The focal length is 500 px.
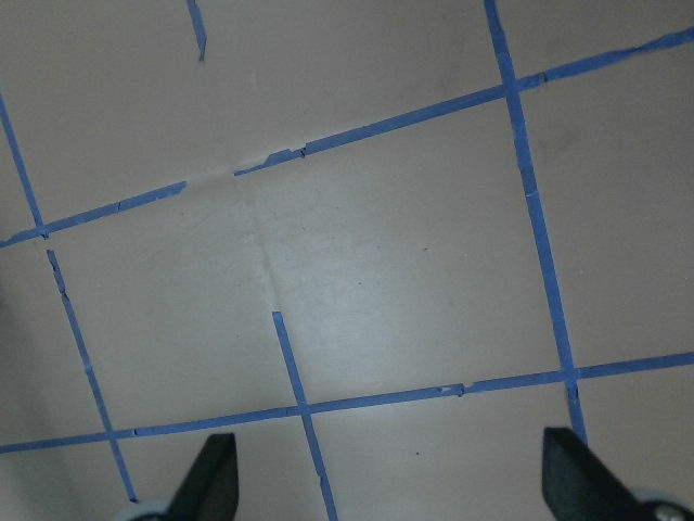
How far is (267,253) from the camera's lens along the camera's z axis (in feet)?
1.552

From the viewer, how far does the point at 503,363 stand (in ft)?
1.429

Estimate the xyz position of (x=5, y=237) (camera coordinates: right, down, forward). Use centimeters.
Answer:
(-38.4, -2.2, 55.2)

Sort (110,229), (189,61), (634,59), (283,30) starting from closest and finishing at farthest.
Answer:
(634,59), (283,30), (189,61), (110,229)

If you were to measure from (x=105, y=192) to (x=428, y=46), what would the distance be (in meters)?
0.345

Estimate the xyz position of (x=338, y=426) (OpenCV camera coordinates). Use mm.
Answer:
(-14, 164, 489)

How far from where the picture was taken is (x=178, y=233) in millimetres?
494

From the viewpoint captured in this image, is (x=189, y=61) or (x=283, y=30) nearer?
(x=283, y=30)

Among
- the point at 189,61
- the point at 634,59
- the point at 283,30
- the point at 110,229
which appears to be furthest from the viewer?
the point at 110,229

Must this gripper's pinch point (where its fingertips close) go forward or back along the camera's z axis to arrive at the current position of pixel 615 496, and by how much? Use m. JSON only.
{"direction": "back", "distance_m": 0.049}

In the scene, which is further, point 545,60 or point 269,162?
point 269,162

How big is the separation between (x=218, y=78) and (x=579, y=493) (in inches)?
17.11

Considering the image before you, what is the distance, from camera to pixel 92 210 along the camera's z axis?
0.515 meters

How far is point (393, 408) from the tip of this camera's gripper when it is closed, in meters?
0.323

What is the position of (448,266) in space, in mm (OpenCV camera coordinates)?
(82, 8, 432)

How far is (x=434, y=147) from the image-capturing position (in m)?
0.416

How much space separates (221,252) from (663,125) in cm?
38.6

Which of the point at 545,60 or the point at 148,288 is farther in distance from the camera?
the point at 148,288

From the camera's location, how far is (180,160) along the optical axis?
478mm

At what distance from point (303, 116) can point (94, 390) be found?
0.386 metres

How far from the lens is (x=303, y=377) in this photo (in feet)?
1.604

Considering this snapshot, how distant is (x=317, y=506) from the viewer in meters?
0.514

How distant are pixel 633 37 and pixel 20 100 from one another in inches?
22.35

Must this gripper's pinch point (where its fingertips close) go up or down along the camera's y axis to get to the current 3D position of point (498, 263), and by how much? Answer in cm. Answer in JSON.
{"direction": "up", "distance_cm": 5.5}

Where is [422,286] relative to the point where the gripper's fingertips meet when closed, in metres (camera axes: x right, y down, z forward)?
(0.050, -0.035, 0.281)

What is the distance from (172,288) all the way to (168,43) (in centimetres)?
23.3

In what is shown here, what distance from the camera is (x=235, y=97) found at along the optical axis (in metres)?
0.452
